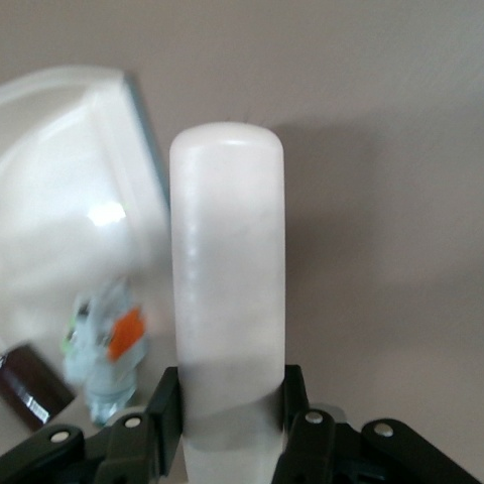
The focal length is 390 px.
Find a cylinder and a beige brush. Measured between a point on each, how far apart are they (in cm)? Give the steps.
Cylinder: pixel (23, 383), depth: about 25.3 cm
Beige brush: pixel (227, 263), depth: about 13.1 cm
Gap across the image: about 16.7 cm
Depth gap = 25.3 - 13.1 = 12.2 cm
Straight-line distance = sqrt(gap across the image^2 + depth gap^2) = sqrt(16.7^2 + 12.2^2) = 20.7 cm
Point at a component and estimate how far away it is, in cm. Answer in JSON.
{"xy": [105, 348], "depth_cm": 22.1}
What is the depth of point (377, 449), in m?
0.101
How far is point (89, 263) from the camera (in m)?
0.239
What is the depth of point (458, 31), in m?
0.172
